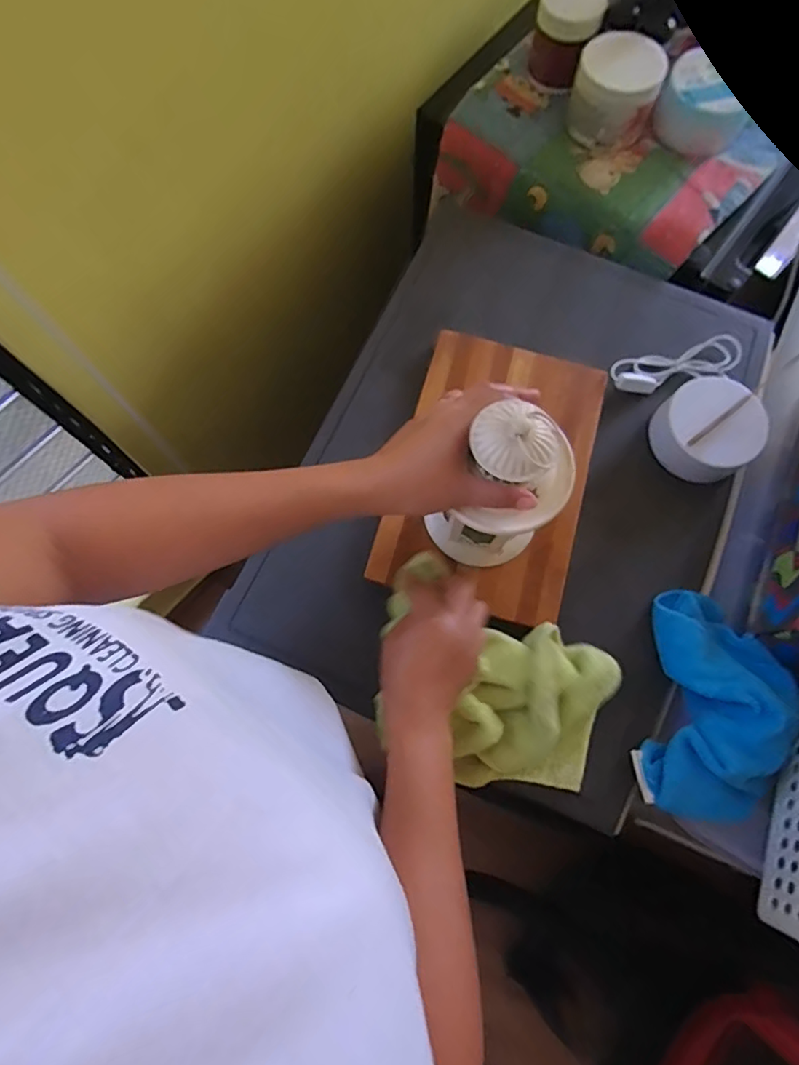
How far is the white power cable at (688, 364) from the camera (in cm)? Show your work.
Opposite edges: (612, 383), (742, 350)
Real size ~ 14.0 cm
Size in the image = sqrt((742 - 612)**2 + (383 - 350)**2) = 134 px
Focal length ~ 550 px
Depth = focal length * real size / size in the image = 550 * 14.0 / 134 = 57.5 cm
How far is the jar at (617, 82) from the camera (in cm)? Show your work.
Opposite edges: (615, 31), (615, 144)
Real size ~ 12.8 cm
Size in the image = 144 - 31 = 113 px
Depth = focal length * real size / size in the image = 550 * 12.8 / 113 = 62.3 cm
